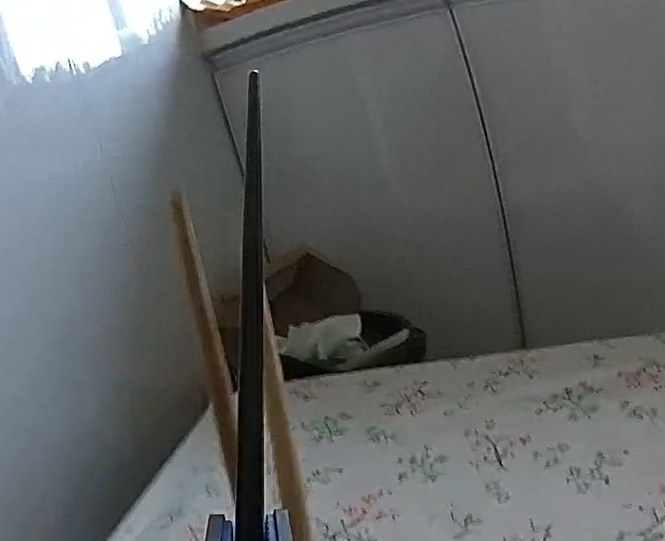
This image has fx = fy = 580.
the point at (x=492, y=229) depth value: 89 centimeters
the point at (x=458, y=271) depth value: 92 centimeters
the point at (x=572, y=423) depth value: 39 centimeters
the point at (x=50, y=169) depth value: 53 centimeters
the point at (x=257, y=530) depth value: 11 centimeters
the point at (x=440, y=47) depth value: 84 centimeters
